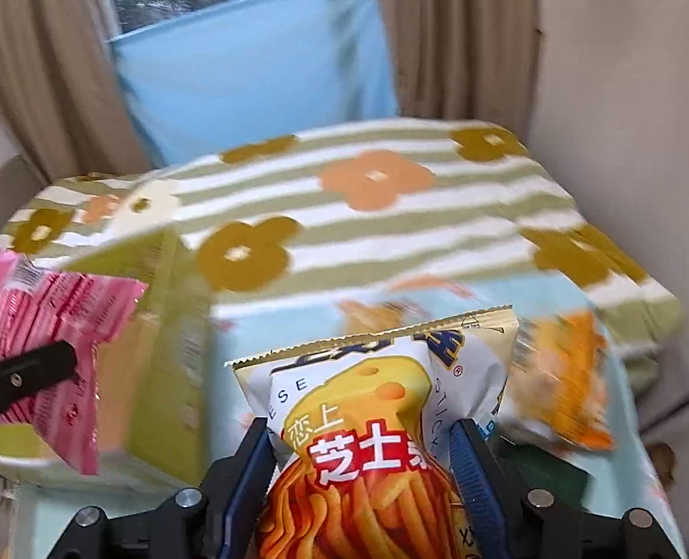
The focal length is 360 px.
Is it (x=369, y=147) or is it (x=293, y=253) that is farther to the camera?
(x=369, y=147)

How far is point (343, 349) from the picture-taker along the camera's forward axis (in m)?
0.132

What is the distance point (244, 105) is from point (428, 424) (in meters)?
1.515

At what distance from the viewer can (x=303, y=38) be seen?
1.184 m

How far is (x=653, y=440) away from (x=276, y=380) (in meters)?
0.918

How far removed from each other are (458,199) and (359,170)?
0.931ft

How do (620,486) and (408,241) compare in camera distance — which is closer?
(620,486)

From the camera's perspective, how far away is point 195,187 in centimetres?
105.0

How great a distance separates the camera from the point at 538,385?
201 millimetres

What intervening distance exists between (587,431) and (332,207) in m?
0.741

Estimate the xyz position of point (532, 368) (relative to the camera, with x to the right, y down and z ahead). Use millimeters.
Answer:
(121, 54, 206)

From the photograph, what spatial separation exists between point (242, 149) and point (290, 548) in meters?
1.256

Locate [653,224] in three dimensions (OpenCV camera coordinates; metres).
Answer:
(0.803, -0.185, 0.687)

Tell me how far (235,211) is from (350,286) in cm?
43.1

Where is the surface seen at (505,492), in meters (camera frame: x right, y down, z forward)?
(0.040, 0.051, 0.071)

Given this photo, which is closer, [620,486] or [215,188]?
[620,486]

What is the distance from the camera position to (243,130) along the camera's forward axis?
139.7cm

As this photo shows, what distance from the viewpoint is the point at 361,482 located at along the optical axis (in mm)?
83

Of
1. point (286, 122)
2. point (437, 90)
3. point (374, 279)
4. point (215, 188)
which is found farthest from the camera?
point (286, 122)

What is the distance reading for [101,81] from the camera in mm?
1056

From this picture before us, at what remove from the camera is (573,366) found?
20.2 centimetres

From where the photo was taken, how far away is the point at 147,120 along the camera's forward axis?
129.8 centimetres

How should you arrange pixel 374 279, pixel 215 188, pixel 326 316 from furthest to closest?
pixel 215 188 > pixel 374 279 > pixel 326 316
